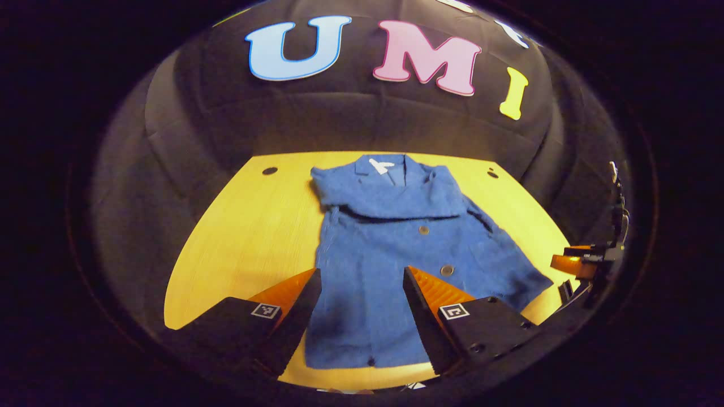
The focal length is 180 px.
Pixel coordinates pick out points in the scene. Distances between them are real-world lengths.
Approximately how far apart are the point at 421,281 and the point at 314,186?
400 millimetres

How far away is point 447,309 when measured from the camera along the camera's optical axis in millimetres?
69

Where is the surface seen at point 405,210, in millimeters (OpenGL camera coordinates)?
(84, -6, -338)

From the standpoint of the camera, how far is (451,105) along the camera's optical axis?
480 mm

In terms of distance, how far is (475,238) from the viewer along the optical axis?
290 mm

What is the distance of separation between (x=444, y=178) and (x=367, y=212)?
0.806 ft

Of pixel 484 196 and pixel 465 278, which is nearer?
pixel 465 278

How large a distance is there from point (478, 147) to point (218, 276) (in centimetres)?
94.7

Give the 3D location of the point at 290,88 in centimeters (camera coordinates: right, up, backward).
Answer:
(-23.1, 44.0, -43.0)

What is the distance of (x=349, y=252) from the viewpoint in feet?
0.905

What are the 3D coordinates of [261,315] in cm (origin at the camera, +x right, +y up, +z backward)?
(-4.7, -5.8, -6.1)

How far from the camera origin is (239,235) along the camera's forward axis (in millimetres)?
307

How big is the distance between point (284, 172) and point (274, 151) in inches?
7.71

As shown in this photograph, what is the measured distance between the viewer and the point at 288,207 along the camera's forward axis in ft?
1.263

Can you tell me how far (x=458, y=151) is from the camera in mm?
635

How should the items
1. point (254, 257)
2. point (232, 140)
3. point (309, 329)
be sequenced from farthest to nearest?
point (232, 140) → point (254, 257) → point (309, 329)

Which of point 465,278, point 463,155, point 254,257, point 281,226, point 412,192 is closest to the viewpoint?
point 465,278

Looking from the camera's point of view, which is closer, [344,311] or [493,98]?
[344,311]

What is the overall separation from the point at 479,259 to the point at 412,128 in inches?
20.73

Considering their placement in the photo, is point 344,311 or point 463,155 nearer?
point 344,311

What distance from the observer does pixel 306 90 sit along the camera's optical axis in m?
0.447

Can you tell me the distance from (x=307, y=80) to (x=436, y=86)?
42.0cm

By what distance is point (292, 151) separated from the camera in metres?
0.636
